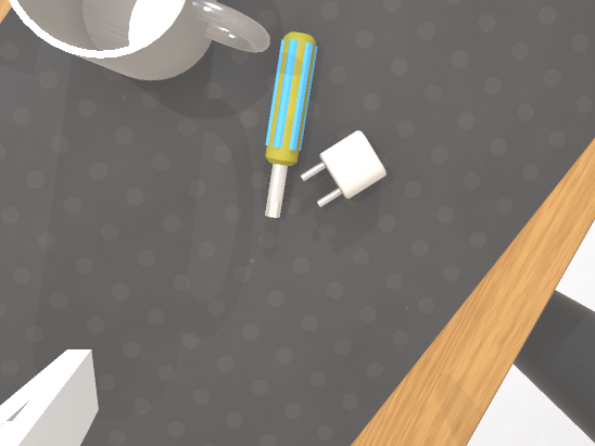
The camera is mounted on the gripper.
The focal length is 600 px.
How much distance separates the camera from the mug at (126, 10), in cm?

35.9 cm.

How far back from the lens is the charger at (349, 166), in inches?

14.1 in.

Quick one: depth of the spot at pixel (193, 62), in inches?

14.2 in.

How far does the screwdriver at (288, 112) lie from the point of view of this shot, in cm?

35.4 cm.

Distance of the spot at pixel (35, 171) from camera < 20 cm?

No.

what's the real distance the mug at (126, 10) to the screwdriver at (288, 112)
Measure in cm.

11.3 cm.

